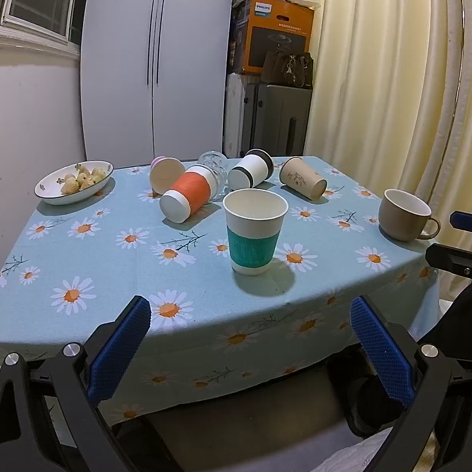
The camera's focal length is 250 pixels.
| the white wardrobe vs the beige mug nearer camera | the beige mug |
| farther from viewpoint the suitcase vs the orange-sleeved cup located at (189, 194) | the suitcase |
| the pink cup located at (166, 172) z-depth | 45.5 cm |
| distance camera to the tan cup located at (302, 183) | 49.6 cm |
| the tan cup located at (302, 183) actual length | 10.4 cm |
| larger camera distance the daisy-print cloth or the teal-sleeved paper cup located at (255, 231) | the daisy-print cloth |
